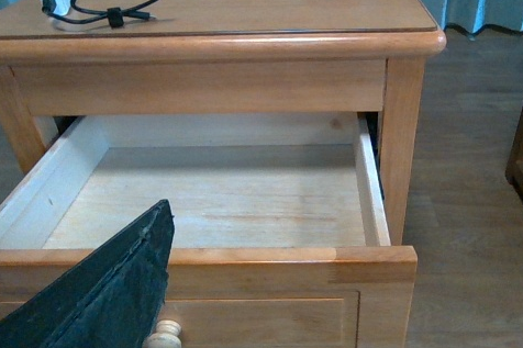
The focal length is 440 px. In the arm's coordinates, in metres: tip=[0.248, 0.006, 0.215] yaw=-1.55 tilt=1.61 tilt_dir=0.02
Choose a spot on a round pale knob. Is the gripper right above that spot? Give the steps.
Round pale knob: pixel (163, 343)
Going straight down, the gripper lands: below the image
Offset right in the image ≈ -0.122 m
Offset up in the image ≈ 0.120 m
Image right, in the arm's axes = (cos(yaw), sin(yaw)) = (cos(-1.55), sin(-1.55)) = (0.021, -1.000)
Image up, in the arm's axes = (-sin(yaw), cos(yaw)) = (1.000, 0.021)
Move = offset right · image right + offset up · image up = -0.122 · (0.021, -1.000) + 0.120 · (1.000, 0.021) = (0.117, 0.125) m
New position = tip + move = (0.248, 0.006) + (0.117, 0.125) = (0.365, 0.131) m
Distance to move = √(0.117² + 0.125²) = 0.171 m
Lined up (within 0.02 m)? 0.171 ≥ 0.02, so no
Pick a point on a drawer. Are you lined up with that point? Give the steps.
Drawer: pixel (290, 280)
Going straight down, the gripper lands: below the image
Offset right in the image ≈ -0.027 m
Offset up in the image ≈ 0.134 m
Image right, in the arm's axes = (cos(yaw), sin(yaw)) = (cos(-1.55), sin(-1.55)) = (0.021, -1.000)
Image up, in the arm's axes = (-sin(yaw), cos(yaw)) = (1.000, 0.021)
Move = offset right · image right + offset up · image up = -0.027 · (0.021, -1.000) + 0.134 · (1.000, 0.021) = (0.133, 0.030) m
New position = tip + move = (0.248, 0.006) + (0.133, 0.030) = (0.381, 0.036) m
Distance to move = √(0.133² + 0.030²) = 0.136 m
Lined up (within 0.02 m)? 0.136 ≥ 0.02, so no
